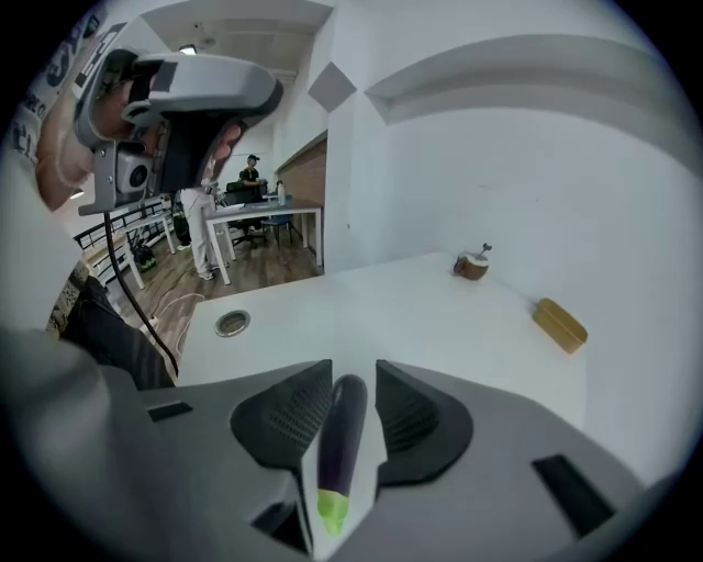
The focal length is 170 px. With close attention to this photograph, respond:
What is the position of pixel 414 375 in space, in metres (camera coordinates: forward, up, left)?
(0.080, -0.054, -0.035)

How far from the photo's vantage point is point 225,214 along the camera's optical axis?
55.51 inches

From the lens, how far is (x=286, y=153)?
270.0cm

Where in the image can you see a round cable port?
(232, 324)

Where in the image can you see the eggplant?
[344, 434]

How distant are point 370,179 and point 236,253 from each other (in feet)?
8.724

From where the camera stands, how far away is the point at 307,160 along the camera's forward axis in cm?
212.9

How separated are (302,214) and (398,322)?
285.3 cm

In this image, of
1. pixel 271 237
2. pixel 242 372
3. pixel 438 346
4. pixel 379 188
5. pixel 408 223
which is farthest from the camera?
pixel 271 237

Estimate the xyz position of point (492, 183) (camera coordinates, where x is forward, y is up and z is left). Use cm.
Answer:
(40.7, 31.9, -47.0)

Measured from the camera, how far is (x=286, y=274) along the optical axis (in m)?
2.002

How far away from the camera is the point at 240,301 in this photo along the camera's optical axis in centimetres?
31.5

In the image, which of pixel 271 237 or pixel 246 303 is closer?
pixel 246 303

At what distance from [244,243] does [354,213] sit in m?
2.946

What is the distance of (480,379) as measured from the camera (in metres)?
0.197

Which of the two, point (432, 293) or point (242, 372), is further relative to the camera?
point (432, 293)

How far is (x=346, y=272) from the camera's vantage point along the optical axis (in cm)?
44.8

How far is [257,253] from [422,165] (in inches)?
106.51

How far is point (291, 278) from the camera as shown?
76.56 inches
